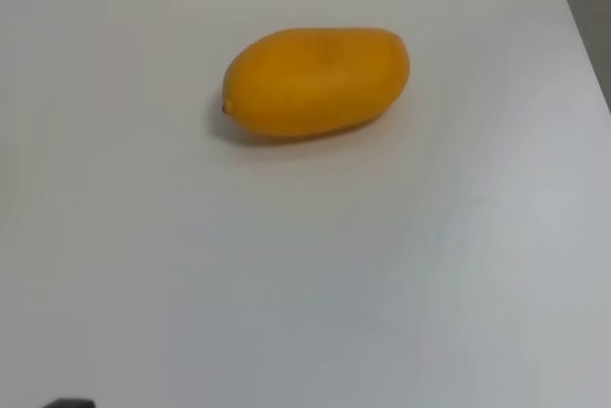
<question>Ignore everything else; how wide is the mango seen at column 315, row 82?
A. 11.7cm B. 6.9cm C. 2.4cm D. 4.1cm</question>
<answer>B</answer>
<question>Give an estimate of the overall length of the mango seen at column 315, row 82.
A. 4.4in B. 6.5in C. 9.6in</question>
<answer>A</answer>
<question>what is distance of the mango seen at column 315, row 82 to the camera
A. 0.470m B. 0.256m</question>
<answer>A</answer>
